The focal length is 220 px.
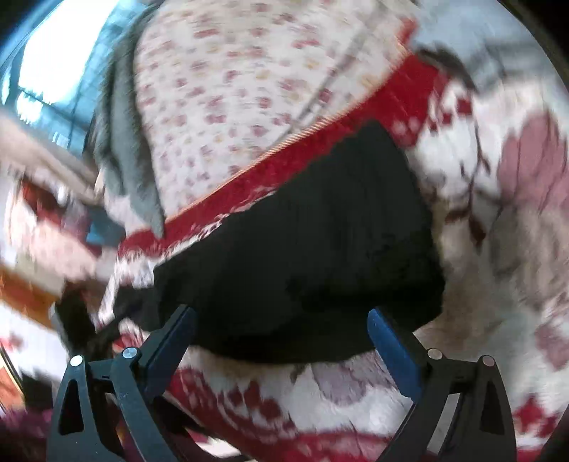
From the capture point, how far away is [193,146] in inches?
18.54

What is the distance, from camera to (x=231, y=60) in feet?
1.051

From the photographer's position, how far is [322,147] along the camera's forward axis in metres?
0.332

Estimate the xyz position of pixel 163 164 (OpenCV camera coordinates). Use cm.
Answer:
(-35.6, -24.2, 56.0)

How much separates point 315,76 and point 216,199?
365 mm

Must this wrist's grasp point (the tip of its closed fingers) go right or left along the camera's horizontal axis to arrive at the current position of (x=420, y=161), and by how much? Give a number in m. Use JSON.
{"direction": "right", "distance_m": 0.146}

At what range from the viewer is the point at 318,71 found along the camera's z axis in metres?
0.277

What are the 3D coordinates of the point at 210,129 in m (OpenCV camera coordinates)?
(-0.159, -0.260, 0.426)

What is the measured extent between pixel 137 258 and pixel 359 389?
2.873ft

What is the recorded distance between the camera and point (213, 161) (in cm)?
47.0

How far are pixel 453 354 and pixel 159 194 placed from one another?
78.7 centimetres

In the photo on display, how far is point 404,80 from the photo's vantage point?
0.198 metres

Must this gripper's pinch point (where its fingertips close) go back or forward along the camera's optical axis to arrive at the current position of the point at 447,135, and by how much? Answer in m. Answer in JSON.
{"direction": "forward", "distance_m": 0.026}

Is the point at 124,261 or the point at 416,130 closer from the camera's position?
the point at 416,130

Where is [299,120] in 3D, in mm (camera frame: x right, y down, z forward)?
(33, -220, 343)

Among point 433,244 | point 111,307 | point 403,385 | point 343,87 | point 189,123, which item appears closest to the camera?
point 403,385

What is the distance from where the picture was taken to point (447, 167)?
0.153 metres

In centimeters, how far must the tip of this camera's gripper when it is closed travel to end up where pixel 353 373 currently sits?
9.8

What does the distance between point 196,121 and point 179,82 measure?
0.120m

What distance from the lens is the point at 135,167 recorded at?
0.546m

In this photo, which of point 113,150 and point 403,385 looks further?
point 113,150

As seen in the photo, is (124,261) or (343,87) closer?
(343,87)

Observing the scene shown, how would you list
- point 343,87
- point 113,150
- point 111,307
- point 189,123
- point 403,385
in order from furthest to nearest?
point 111,307 → point 113,150 → point 189,123 → point 343,87 → point 403,385

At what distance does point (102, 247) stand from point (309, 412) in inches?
56.02

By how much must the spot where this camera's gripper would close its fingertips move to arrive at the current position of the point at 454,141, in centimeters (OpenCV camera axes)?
(16.9, -13.8, 1.7)

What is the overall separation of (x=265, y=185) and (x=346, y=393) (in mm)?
352

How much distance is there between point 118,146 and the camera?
1.713ft
